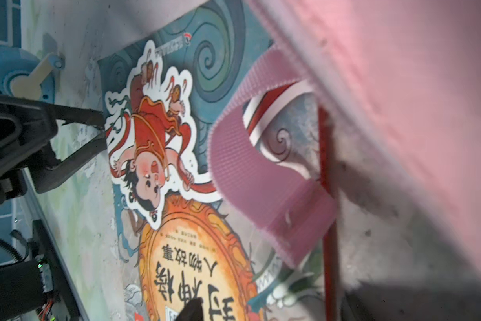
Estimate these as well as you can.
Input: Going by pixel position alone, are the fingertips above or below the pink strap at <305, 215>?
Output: Below.
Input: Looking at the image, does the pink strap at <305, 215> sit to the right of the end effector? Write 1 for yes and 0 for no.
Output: 1
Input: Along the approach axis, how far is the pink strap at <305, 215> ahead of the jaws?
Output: Around 0.9cm.
